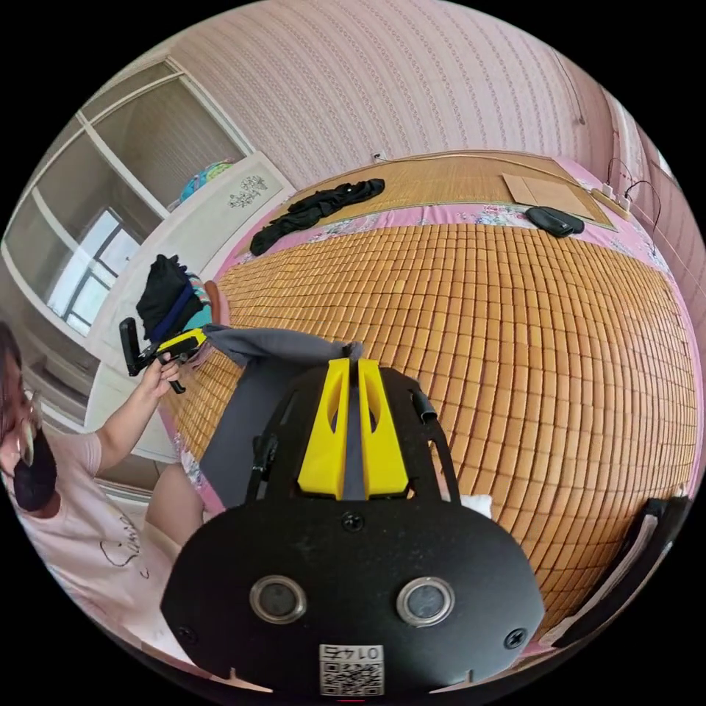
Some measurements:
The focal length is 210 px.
If I drew a straight line from pixel 186,433 to pixel 273,184, how long would it be (centimeters)? Digits only.
=> 183.0
how far apart pixel 304,325 and pixel 173,309
In centimeters, please. Digits only.
=> 50.1
how far away is pixel 299,284 from the camera in this shot
In centimeters, please. Digits only.
=> 59.7
